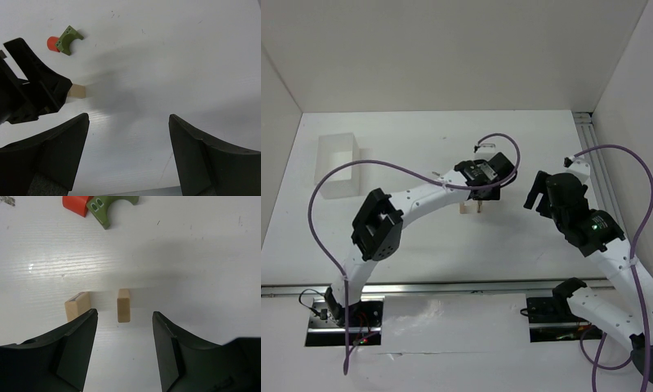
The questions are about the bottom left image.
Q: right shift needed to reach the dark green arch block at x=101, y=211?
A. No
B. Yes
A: A.
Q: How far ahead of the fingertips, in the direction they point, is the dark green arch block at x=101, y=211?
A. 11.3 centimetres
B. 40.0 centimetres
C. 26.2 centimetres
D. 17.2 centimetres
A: A.
